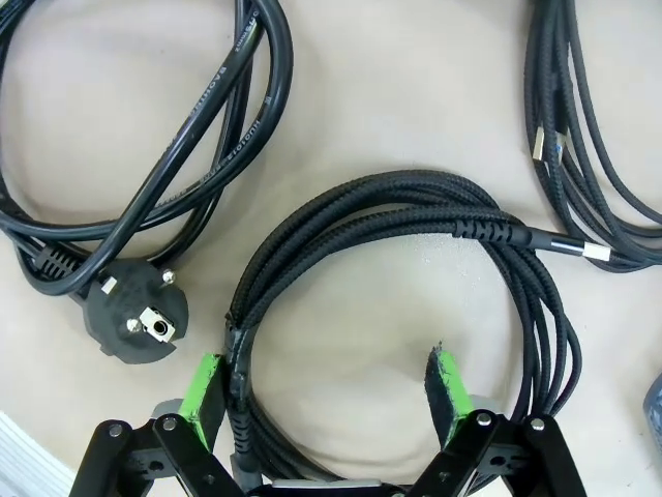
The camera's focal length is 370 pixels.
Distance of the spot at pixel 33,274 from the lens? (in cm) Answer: 11.7 centimetres.
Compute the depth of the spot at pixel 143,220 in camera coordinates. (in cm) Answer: 10.1 centimetres.
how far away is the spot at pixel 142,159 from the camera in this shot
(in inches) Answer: 5.0 inches.
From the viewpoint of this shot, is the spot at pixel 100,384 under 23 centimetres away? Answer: Yes.
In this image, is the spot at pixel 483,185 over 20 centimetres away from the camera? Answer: No.
